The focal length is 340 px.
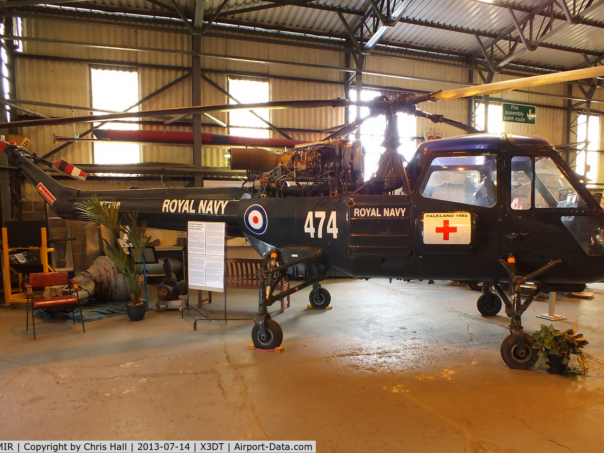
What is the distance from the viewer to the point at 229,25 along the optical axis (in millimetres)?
10504

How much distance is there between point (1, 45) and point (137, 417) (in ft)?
34.6

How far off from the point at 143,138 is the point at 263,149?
552 cm

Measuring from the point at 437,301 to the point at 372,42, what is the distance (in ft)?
25.4

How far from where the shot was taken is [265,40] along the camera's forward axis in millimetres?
10232

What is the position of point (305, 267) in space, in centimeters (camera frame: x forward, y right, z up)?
(501, 6, -60)

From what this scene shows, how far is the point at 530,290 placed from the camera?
6248mm

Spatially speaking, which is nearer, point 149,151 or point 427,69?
point 149,151

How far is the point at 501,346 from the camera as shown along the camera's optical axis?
3.93 m

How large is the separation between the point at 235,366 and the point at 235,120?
8.78 meters

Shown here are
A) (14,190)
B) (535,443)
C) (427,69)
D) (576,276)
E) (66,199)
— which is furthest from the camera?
(427,69)

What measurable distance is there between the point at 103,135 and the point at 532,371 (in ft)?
33.3

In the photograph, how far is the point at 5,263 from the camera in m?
6.75

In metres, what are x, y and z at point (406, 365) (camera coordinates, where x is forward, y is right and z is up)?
(4.02, 1.24, -1.65)

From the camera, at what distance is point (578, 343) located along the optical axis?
3.73m

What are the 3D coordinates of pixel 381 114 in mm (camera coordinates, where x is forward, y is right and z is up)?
(4360, 1026, 1429)

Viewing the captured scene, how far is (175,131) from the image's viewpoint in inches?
408

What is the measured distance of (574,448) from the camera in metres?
2.54

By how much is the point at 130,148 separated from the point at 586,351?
11294 millimetres

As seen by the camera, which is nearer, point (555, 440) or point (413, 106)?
point (555, 440)

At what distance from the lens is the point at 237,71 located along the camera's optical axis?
35.6ft

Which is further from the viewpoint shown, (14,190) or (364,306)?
(14,190)

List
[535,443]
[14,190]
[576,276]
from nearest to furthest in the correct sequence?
[535,443]
[576,276]
[14,190]
